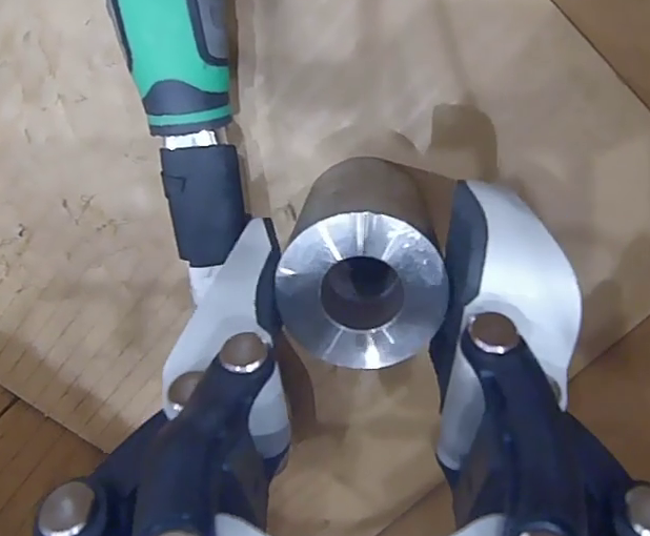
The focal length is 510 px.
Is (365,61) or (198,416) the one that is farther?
(365,61)

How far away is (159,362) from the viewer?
0.627 feet

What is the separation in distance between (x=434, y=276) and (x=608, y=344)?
0.10 m

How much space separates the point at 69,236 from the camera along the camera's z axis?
0.17 metres

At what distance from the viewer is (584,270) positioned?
0.16m

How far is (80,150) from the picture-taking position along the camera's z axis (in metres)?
0.16

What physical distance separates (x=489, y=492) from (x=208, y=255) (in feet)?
0.33

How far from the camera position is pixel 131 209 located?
166 mm

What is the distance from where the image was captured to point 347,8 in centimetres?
13.2

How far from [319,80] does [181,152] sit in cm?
4.2

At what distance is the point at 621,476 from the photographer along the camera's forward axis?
7.5 centimetres

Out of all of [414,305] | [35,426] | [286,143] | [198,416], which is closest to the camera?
[198,416]

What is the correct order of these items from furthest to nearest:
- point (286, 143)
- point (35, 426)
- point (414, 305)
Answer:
point (35, 426), point (286, 143), point (414, 305)

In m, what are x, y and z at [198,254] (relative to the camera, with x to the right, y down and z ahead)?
(-0.035, -0.002, 0.151)

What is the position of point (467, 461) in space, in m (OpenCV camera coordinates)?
(0.024, 0.033, 0.088)

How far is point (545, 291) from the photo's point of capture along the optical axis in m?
0.09

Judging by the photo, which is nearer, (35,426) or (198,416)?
(198,416)

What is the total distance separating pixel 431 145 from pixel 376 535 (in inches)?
6.38

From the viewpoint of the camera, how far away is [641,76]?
119 millimetres

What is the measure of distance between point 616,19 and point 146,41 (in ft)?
0.36

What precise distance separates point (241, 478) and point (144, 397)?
5.00 inches

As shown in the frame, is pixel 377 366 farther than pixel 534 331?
Yes

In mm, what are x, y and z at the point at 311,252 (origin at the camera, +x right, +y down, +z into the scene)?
(-3, -2, 107)
